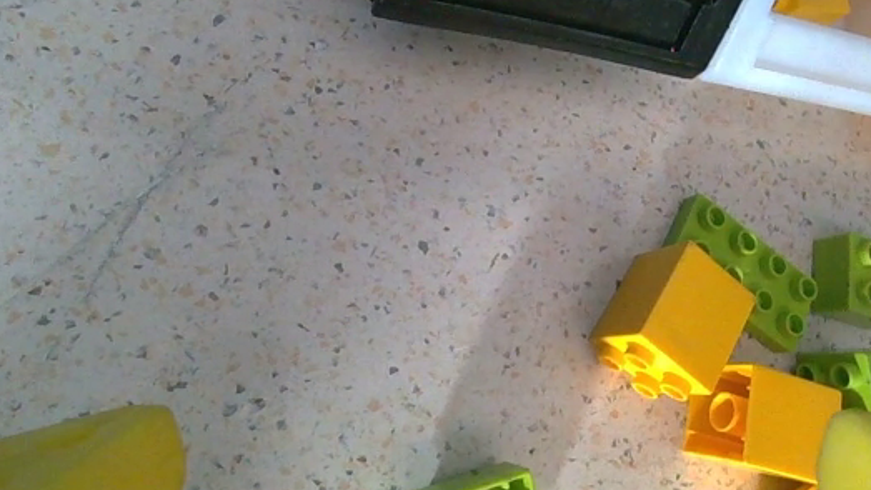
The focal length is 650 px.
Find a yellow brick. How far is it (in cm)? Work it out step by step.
Location: (668, 329)
Endpoints: (635, 389), (711, 259)
Size in pixels = sqrt((711 - 635)^2 + (389 - 259)^2) = 151 px
Physical size: about 5.0 cm
Depth = focal length * physical size / size in pixels = 650 * 5.0 / 151 = 21.5 cm
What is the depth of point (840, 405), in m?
0.237
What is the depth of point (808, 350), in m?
0.259
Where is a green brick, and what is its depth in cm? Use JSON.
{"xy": [861, 275], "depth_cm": 25.3}
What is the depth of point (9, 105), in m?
0.178
